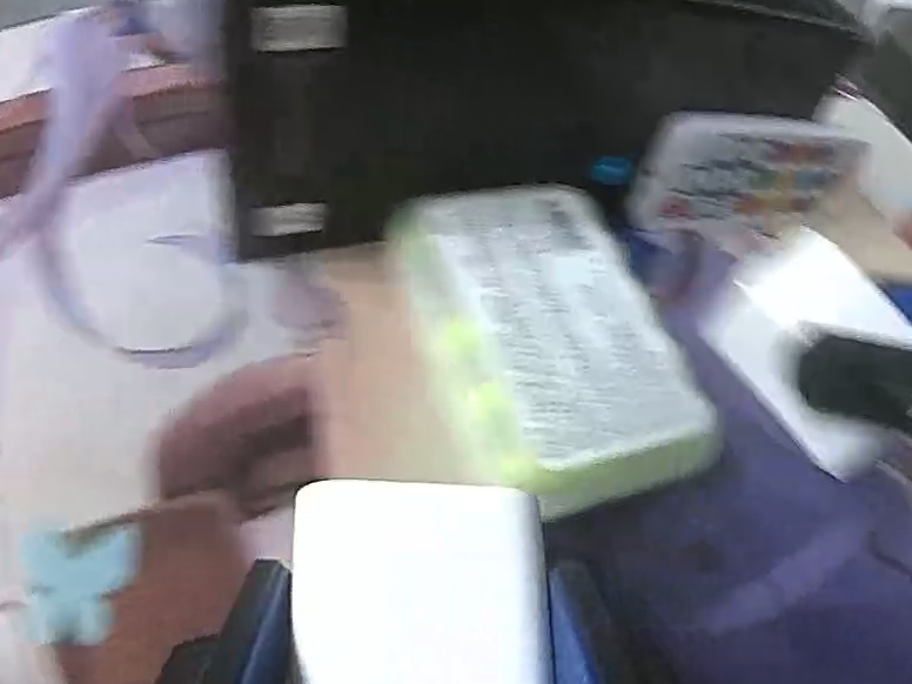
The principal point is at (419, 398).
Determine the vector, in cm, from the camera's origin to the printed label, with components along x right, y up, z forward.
(2.7, 1.1, 14.6)

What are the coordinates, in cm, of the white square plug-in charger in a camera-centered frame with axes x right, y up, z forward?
(0.0, -3.4, 10.1)

